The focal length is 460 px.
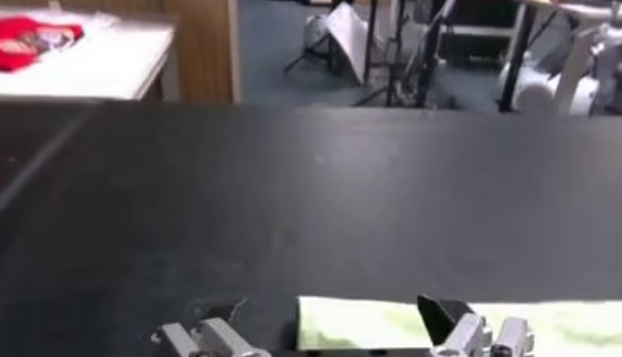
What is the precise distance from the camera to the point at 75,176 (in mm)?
416

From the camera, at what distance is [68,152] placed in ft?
1.489

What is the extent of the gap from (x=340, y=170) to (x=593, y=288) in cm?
23.5

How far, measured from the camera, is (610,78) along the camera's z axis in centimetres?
296.6

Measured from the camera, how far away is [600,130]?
58.0 cm

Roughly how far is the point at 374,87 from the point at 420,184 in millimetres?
2849

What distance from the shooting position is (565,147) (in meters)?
0.527

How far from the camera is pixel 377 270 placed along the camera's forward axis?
32.7 centimetres

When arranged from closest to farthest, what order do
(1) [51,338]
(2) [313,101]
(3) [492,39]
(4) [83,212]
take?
(1) [51,338], (4) [83,212], (2) [313,101], (3) [492,39]

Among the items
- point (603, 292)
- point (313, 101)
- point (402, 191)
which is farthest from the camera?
point (313, 101)

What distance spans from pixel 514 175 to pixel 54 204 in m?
0.431

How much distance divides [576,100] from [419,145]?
2.628m

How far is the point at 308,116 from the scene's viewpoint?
0.557 meters

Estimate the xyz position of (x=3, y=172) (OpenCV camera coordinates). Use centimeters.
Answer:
(-28.0, -0.5, 41.7)

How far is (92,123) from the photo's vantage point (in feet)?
1.682

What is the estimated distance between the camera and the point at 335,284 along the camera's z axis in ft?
1.029

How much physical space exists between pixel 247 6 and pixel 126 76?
5.172 metres

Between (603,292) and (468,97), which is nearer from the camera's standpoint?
(603,292)

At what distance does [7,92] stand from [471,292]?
597 mm

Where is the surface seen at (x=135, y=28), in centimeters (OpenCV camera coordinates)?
(-35.6, -30.3, 93.7)

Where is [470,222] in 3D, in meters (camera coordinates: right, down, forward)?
(0.137, 0.038, 0.387)

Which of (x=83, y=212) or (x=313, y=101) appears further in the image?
(x=313, y=101)

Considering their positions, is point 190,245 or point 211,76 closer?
point 190,245
